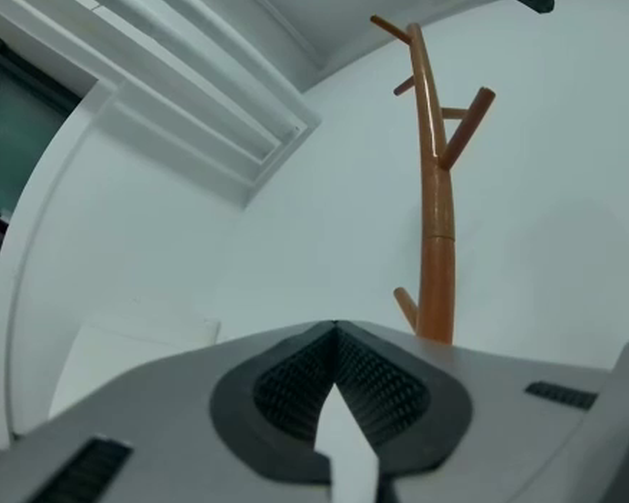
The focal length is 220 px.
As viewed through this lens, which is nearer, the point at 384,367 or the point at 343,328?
the point at 384,367

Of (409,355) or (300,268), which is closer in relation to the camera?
(409,355)

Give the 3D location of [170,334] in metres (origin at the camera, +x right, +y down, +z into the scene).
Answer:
(-0.669, 0.400, 0.912)

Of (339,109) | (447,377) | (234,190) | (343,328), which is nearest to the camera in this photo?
(447,377)

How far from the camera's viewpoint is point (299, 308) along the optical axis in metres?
0.689

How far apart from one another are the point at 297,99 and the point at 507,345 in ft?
3.642

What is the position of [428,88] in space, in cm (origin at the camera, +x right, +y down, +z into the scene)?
(14.5, -20.5, 20.6)

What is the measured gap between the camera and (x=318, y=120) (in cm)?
94.7

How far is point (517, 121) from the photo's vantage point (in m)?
0.351

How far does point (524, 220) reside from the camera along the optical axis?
0.326 m

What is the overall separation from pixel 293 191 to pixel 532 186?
2.729 feet

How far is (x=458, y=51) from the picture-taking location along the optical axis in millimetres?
506

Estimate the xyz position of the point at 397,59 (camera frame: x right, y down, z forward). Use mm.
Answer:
(380, -892, 730)

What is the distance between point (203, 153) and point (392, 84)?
984mm

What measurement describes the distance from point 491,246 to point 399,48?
3.518 feet

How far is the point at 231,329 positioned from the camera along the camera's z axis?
0.913 metres

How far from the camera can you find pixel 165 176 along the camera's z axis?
2.889 ft

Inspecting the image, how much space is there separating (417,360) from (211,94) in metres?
1.236

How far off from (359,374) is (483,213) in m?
0.478

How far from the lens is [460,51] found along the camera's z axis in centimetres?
50.1

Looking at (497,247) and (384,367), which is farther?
(497,247)

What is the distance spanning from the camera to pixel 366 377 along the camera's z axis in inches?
3.51

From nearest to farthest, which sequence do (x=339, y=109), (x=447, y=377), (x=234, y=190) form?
(x=447, y=377), (x=339, y=109), (x=234, y=190)
